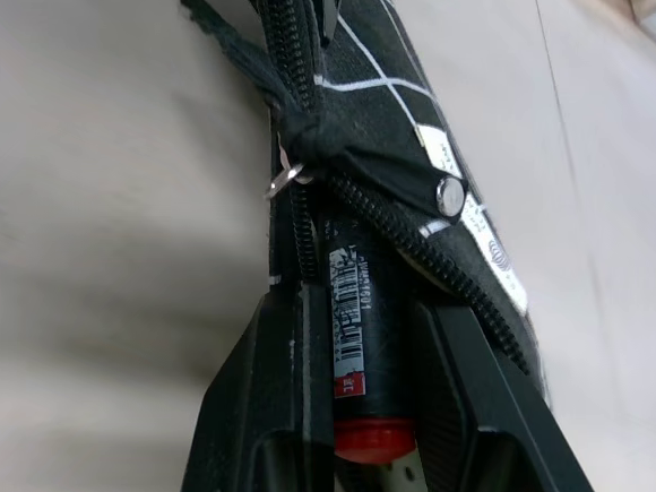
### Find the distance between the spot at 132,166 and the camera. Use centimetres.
About 13.9 cm

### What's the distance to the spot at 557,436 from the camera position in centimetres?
About 6.1 cm

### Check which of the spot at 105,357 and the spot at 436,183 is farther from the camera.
The spot at 105,357

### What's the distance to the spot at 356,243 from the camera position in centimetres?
About 8.5 cm

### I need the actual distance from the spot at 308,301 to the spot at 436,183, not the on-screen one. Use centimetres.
About 3.7 cm

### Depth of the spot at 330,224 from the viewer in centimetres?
About 8.9 cm

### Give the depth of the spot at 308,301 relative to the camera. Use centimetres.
About 7.5 cm

